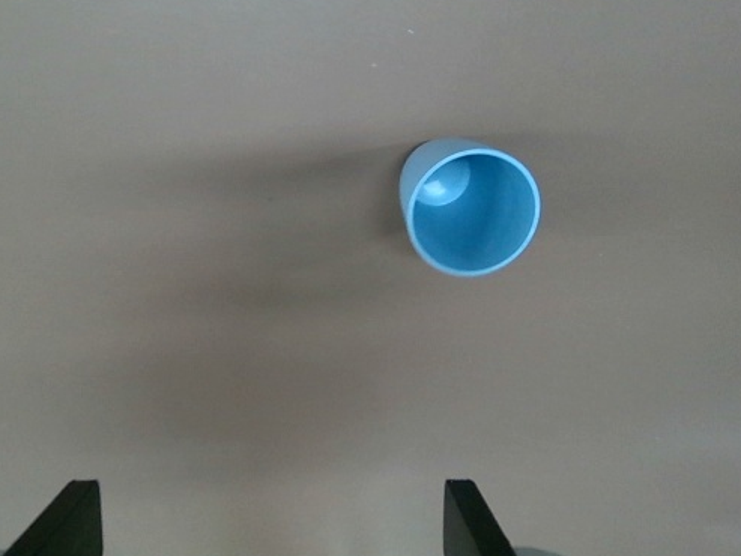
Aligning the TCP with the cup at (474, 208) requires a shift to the right.
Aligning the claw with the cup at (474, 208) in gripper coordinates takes 12.5 centimetres right and 8.6 centimetres up.
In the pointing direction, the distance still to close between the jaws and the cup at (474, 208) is 25.7 centimetres.
